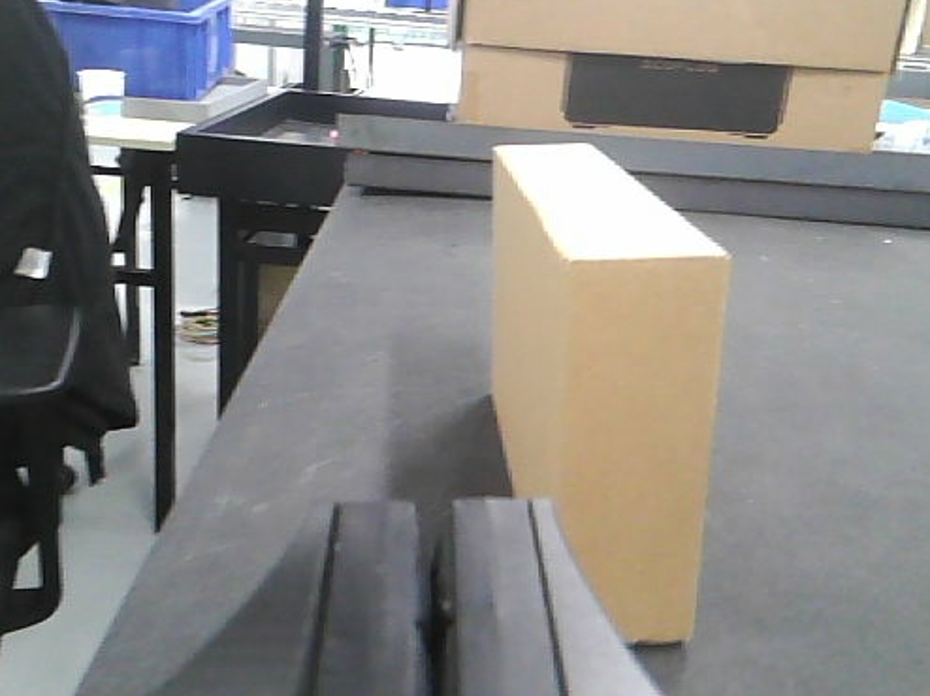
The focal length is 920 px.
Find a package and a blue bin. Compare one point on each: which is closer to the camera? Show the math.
Package: pixel (648, 31), depth: about 102.0 cm
Blue bin: pixel (170, 53), depth: about 171.8 cm
Comparison: 102.0 < 171.8
Closer: package
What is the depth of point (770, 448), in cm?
51.8
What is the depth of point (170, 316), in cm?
165.4
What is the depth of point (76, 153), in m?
1.065
